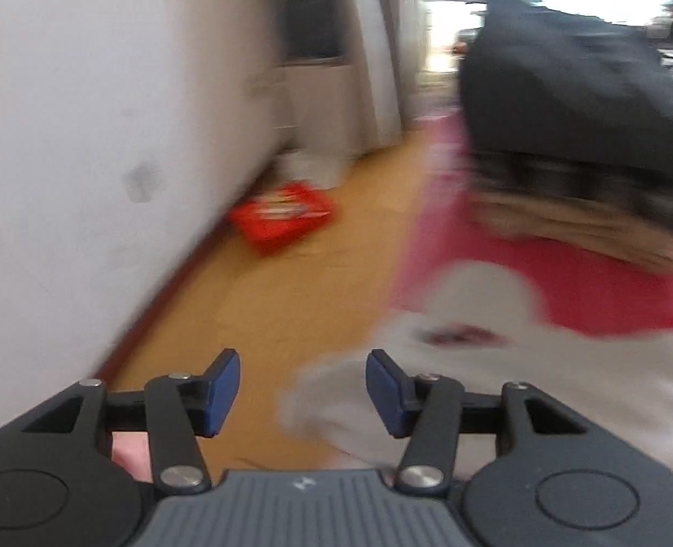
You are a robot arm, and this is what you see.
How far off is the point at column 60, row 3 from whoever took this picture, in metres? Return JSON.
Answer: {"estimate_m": 0.520}
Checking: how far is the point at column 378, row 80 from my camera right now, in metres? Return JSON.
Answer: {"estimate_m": 1.230}
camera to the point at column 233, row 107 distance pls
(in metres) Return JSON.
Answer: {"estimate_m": 1.114}
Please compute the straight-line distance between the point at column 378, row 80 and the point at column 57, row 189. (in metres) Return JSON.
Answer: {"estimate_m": 1.013}
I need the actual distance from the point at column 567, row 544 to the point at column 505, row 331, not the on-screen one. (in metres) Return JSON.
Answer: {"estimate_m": 0.280}
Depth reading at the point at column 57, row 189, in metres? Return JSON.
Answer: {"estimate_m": 0.651}
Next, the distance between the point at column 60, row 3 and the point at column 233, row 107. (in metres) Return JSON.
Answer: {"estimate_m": 0.635}
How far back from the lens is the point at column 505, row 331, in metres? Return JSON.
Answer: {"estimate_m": 0.303}
